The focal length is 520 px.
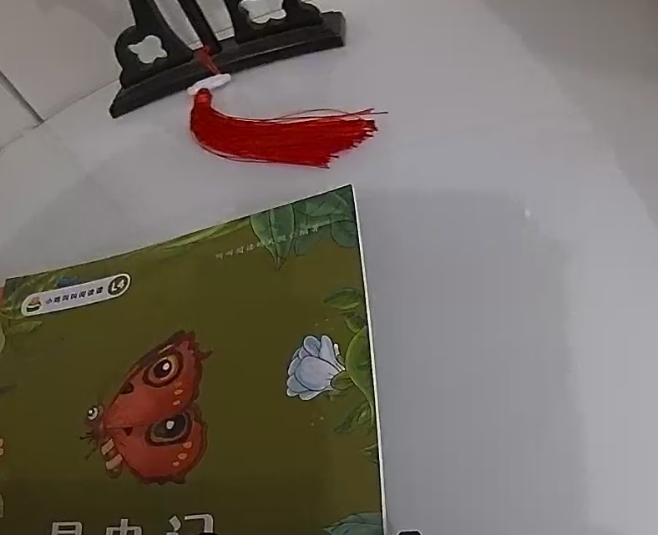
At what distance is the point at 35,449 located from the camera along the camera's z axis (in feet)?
0.51

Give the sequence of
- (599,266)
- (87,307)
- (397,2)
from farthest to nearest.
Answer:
(397,2), (87,307), (599,266)

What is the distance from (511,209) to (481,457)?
90 millimetres

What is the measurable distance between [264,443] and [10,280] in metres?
0.17

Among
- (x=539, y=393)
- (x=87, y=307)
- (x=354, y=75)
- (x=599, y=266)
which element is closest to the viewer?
(x=539, y=393)

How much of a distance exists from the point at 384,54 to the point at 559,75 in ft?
0.30

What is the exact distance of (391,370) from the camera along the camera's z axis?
0.15m

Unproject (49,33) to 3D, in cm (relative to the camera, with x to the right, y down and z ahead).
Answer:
(-20.5, -20.0, 33.2)

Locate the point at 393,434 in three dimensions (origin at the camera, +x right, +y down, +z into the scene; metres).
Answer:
(0.018, 0.045, 0.133)

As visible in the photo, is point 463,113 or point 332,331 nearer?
point 332,331

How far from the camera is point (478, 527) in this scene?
111 mm

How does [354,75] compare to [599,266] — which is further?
[354,75]

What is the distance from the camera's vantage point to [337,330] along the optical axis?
0.506 ft

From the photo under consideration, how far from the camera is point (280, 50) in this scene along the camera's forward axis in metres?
0.28

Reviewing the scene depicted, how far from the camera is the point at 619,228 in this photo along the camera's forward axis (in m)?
0.16

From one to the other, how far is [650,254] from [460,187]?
71 millimetres

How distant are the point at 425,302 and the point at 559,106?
0.12m

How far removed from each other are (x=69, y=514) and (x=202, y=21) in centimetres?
27.1

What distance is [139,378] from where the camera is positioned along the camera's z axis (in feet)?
0.54

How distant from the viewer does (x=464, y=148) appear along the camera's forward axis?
199mm

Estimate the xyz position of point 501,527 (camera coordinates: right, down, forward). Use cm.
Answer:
(4.4, 6.2, 11.0)

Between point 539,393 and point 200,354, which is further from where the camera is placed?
point 200,354

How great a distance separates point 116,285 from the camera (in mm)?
197
